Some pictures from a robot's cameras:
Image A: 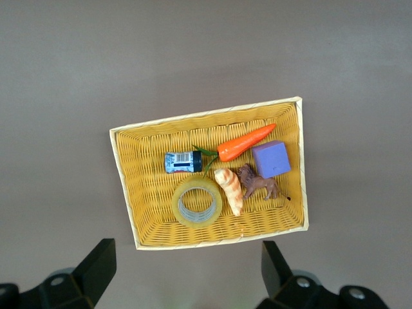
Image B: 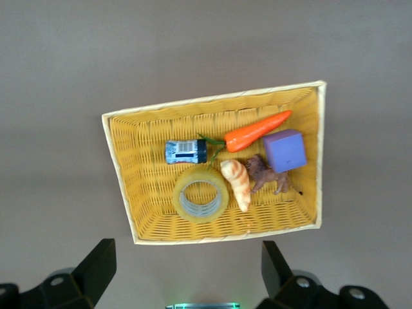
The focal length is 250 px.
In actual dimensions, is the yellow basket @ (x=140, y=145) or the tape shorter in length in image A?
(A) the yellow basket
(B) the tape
(B) the tape
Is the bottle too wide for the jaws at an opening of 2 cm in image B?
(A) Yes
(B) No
(A) Yes
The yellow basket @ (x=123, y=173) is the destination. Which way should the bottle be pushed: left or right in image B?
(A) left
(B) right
(A) left
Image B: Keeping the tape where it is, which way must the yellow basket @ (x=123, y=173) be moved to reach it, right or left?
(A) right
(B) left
(A) right
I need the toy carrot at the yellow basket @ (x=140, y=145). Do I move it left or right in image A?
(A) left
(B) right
(A) left
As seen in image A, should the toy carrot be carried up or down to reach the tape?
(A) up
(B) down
(B) down
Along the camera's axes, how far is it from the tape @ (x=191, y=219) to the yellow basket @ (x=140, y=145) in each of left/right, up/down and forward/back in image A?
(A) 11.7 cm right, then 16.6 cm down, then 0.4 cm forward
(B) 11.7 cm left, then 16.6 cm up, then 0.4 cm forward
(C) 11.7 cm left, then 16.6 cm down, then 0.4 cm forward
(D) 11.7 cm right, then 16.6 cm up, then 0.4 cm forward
(B) 11.7 cm left, then 16.6 cm up, then 0.4 cm forward
